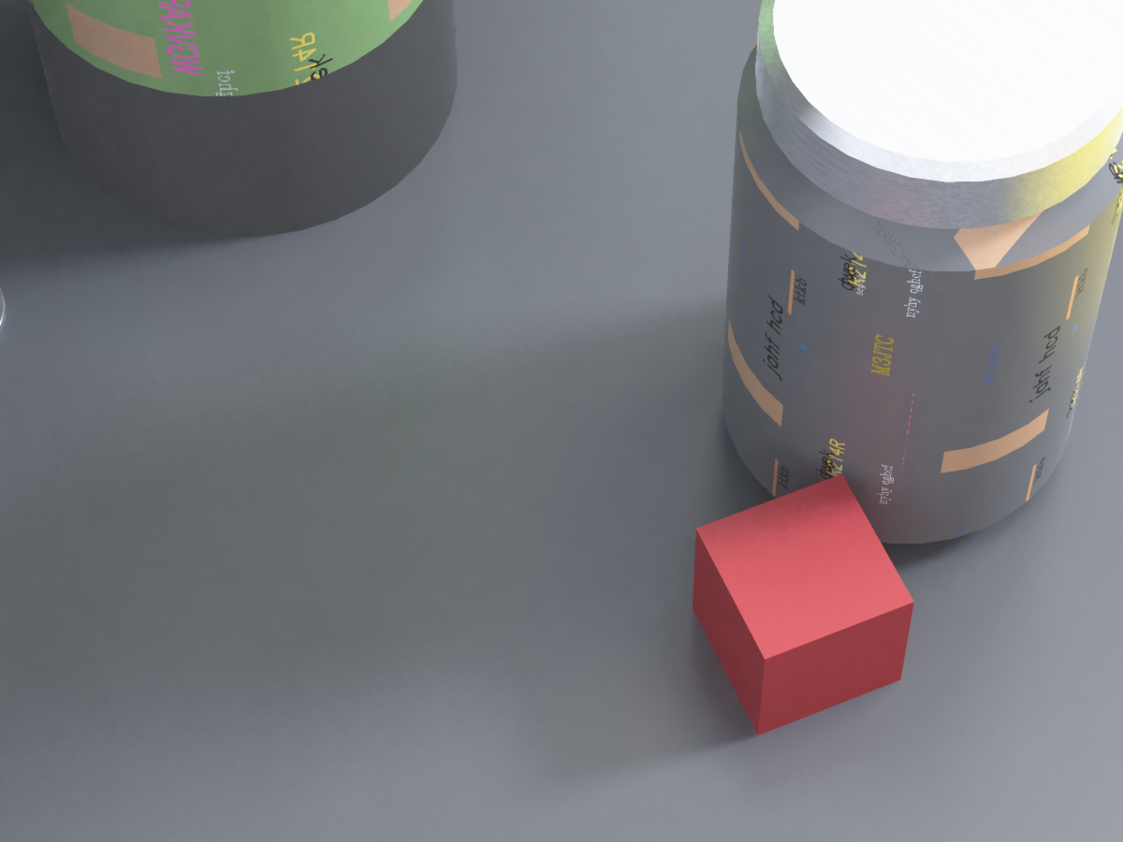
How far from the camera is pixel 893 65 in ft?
1.408

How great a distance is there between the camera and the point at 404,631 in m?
0.497

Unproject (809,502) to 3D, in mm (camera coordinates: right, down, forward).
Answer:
(40, 13, 480)

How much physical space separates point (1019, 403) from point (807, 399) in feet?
0.109

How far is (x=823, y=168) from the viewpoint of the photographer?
1.410 ft

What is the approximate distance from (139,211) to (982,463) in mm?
164

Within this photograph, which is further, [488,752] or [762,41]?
[488,752]

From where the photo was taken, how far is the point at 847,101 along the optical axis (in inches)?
16.76

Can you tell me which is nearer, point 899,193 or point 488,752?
point 899,193

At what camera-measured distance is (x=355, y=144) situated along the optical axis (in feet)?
1.739

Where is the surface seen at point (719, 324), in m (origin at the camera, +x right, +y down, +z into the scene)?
(0.028, -0.017, 0.530)

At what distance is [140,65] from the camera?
0.505 meters

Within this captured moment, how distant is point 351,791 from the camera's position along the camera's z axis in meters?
0.481

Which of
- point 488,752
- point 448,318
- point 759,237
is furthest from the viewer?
point 448,318

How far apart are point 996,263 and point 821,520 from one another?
0.062 m

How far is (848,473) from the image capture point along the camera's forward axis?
48.4 cm

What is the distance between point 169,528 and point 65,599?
22 mm
